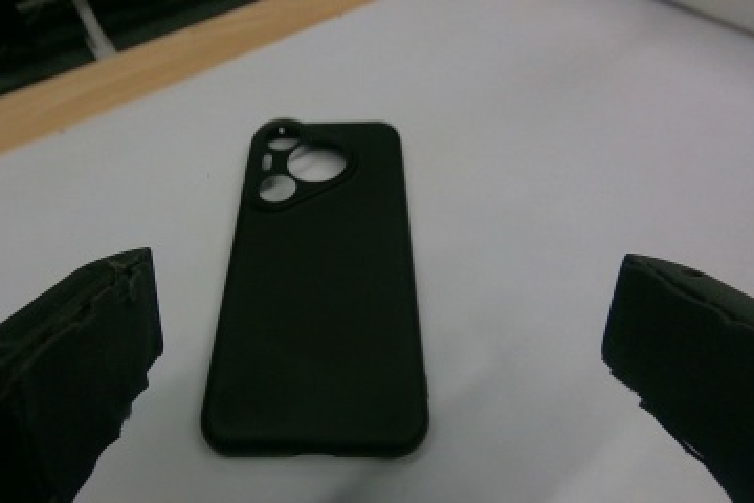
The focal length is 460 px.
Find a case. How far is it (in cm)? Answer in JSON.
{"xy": [319, 304], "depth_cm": 17.6}
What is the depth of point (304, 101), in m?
0.268
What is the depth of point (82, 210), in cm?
22.4
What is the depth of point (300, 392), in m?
0.156
